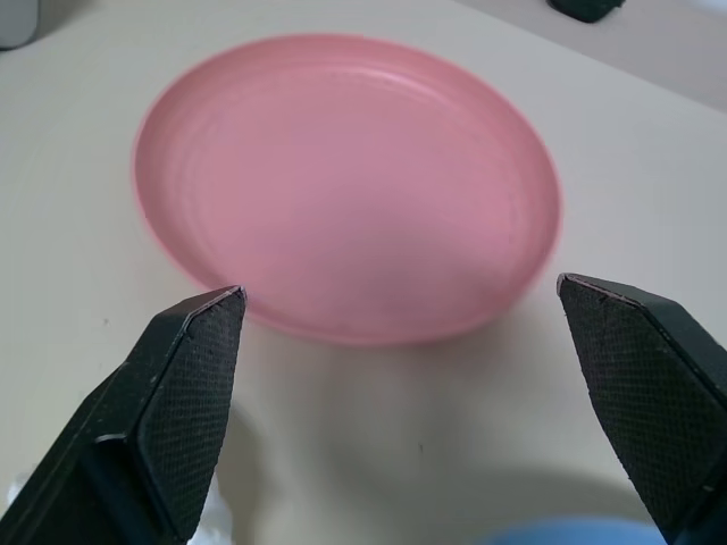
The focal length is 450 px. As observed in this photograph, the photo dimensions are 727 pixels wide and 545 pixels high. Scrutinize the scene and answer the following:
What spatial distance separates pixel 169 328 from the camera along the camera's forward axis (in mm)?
71

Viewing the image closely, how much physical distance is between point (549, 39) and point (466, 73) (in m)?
0.151

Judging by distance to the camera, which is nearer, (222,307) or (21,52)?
(222,307)

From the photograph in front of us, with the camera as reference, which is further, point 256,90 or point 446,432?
point 256,90

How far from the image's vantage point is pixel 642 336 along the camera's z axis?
0.240 ft

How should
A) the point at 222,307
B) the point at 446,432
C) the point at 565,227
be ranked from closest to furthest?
the point at 222,307 → the point at 446,432 → the point at 565,227

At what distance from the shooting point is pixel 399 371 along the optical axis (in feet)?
0.554

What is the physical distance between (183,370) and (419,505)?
0.107 m

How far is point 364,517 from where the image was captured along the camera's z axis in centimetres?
14.1

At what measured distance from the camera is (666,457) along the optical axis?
0.222 feet

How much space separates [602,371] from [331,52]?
0.788 feet

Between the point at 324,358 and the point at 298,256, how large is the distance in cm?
4.8

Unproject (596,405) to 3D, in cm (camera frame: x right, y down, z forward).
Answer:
(4.7, 2.6, 8.8)

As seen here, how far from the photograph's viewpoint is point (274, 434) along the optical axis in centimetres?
15.2

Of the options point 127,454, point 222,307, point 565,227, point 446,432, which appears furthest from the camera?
point 565,227

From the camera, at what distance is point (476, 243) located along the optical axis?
20.8 cm

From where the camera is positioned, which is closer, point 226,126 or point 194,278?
point 194,278

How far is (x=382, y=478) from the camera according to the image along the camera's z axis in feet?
0.485

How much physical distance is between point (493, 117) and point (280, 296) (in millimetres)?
166

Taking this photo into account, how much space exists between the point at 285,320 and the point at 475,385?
75 mm

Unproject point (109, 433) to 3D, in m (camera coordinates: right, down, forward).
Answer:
(-0.032, 0.020, 0.057)

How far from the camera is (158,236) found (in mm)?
174

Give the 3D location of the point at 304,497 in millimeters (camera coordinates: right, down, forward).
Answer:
(-17, 72, 143)
